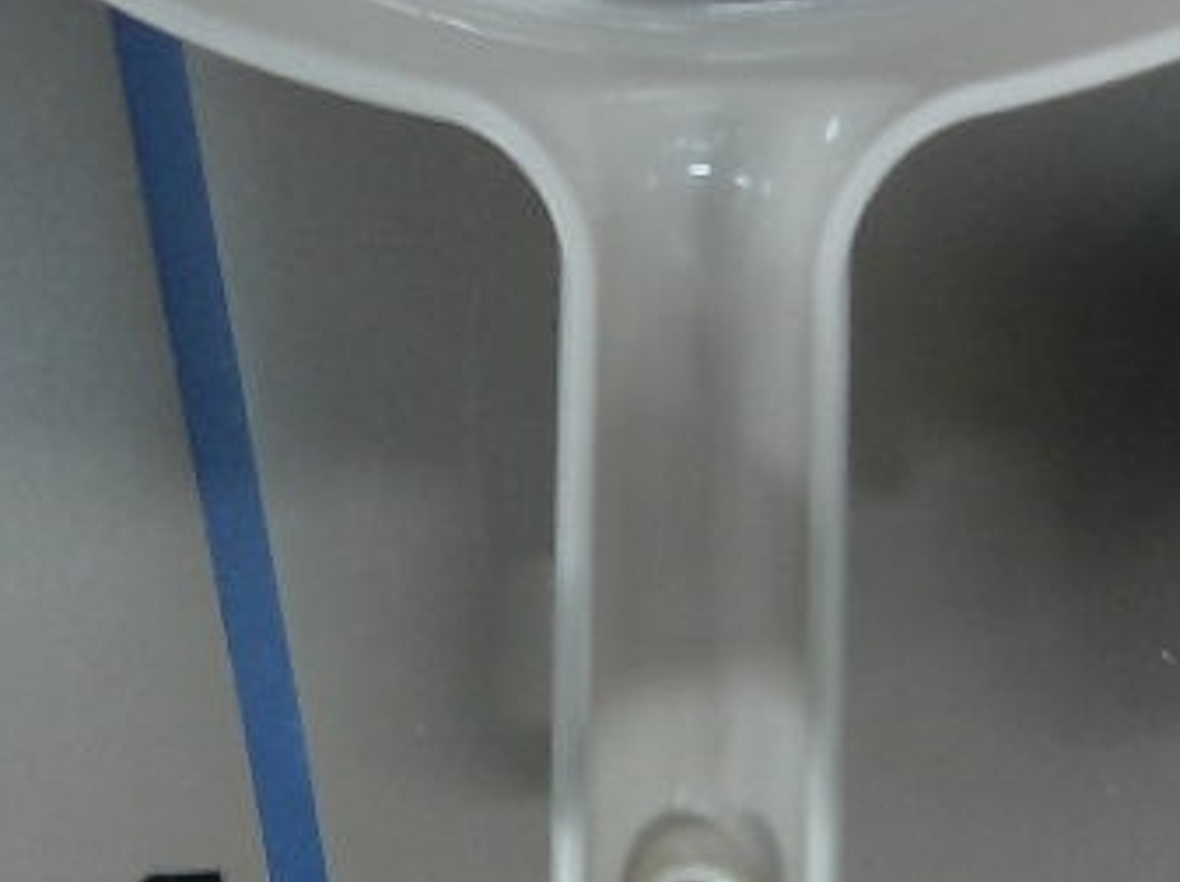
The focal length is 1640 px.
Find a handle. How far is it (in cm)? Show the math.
Position in the image: (702, 211)
Edge pixels: (557, 714), (837, 722)
Size in pixels = √((837 − 557)² + (722 − 714)²) = 280 px
True size ≈ 3.0 cm
Distance = focal length × true size / size in pixels = 1640 × 3.0 / 280 = 17.6 cm
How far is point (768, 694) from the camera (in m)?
0.174
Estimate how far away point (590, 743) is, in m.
0.175
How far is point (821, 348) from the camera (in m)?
0.172
